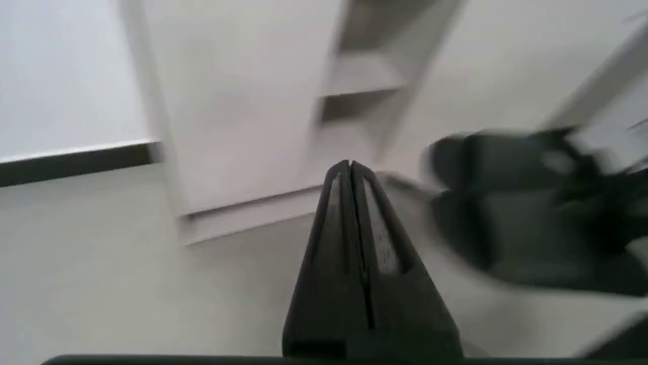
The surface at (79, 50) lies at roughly 21 inches from the camera.
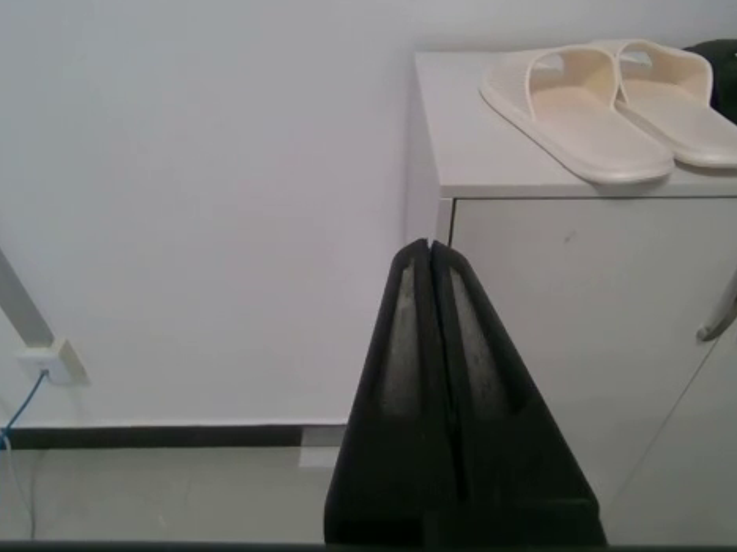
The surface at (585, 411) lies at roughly 19 inches from the camera.
